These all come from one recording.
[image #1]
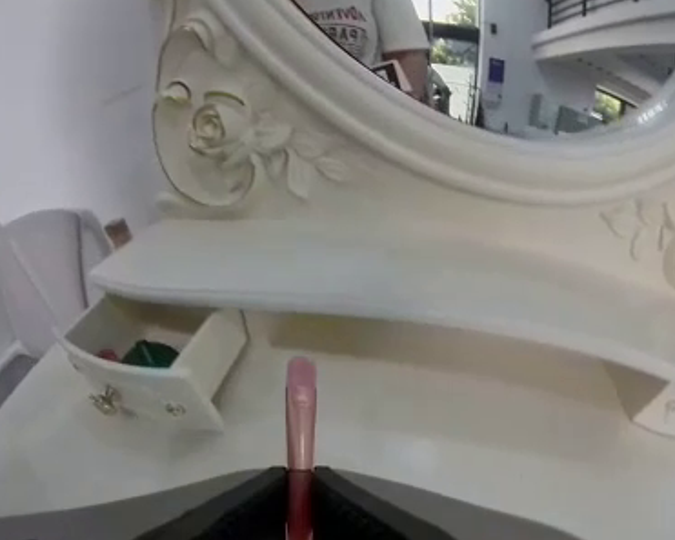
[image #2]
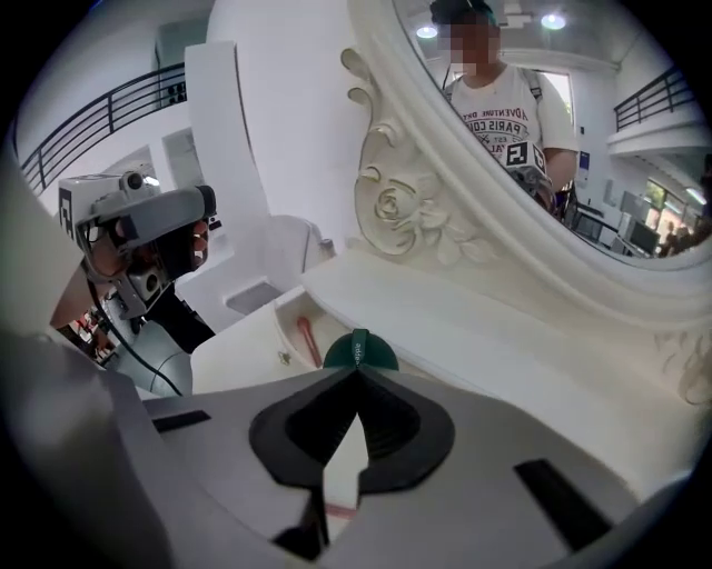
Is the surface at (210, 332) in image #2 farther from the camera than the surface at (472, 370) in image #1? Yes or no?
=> Yes.
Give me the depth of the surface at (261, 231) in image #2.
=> About 78.6 centimetres.
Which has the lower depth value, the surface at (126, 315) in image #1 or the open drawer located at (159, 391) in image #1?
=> The open drawer located at (159, 391) in image #1.
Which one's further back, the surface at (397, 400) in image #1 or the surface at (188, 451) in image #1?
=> The surface at (397, 400) in image #1.
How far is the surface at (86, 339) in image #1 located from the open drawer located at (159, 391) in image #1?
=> About 12.5 centimetres.
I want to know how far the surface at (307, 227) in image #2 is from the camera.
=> About 48.0 centimetres.
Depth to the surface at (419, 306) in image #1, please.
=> About 17.6 centimetres.
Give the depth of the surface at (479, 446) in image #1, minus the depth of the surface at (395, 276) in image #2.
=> -6.9 centimetres.
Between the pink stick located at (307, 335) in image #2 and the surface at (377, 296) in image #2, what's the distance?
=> About 14.1 centimetres.
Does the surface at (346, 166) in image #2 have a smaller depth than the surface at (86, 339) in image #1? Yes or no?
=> No.
